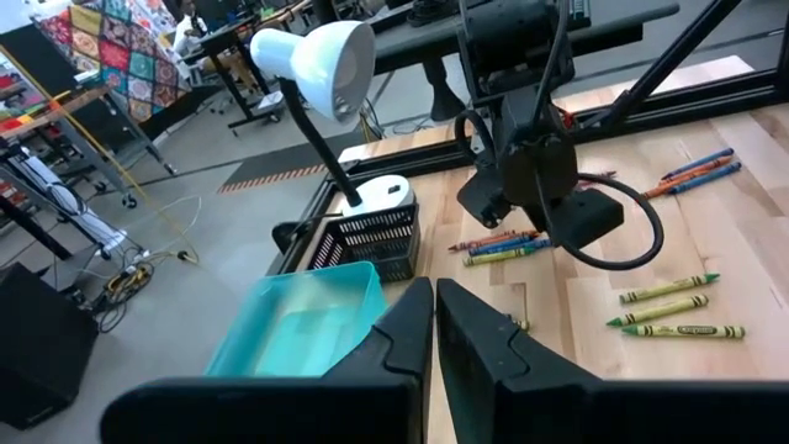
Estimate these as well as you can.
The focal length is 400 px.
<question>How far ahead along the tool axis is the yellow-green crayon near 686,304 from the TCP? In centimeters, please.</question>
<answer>Around 22.9 cm forward.</answer>
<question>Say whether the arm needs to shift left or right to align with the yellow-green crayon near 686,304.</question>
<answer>Right, as far as I can tell.</answer>
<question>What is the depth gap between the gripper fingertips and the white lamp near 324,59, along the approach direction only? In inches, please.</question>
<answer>About 16.2 in, forward only.</answer>
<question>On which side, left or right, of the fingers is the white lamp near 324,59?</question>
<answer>Looks like left.</answer>
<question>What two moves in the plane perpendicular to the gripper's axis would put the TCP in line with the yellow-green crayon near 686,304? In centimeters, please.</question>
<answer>Move the gripper 26.0 cm right and 14.1 cm down.</answer>
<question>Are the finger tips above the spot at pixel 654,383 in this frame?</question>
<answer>Yes.</answer>
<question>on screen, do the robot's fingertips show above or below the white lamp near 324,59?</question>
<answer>The robot's fingertips appear below the white lamp near 324,59 in the picture.</answer>
